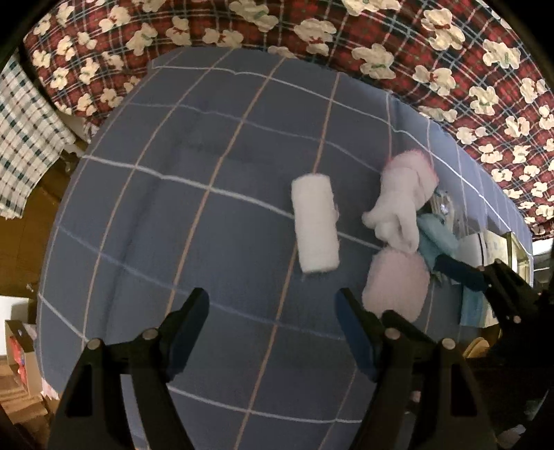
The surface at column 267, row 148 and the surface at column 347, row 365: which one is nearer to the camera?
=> surface at column 347, row 365
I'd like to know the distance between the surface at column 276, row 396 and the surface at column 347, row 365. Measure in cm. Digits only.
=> 7.2
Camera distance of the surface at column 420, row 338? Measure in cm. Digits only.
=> 9.5
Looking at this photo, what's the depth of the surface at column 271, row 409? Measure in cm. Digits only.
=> 14.6
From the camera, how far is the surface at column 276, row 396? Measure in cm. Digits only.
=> 15.0
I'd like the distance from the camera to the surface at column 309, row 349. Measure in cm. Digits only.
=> 16.4
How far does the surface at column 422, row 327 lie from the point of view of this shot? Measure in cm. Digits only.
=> 18.0
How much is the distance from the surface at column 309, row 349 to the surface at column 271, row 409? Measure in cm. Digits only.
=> 7.1
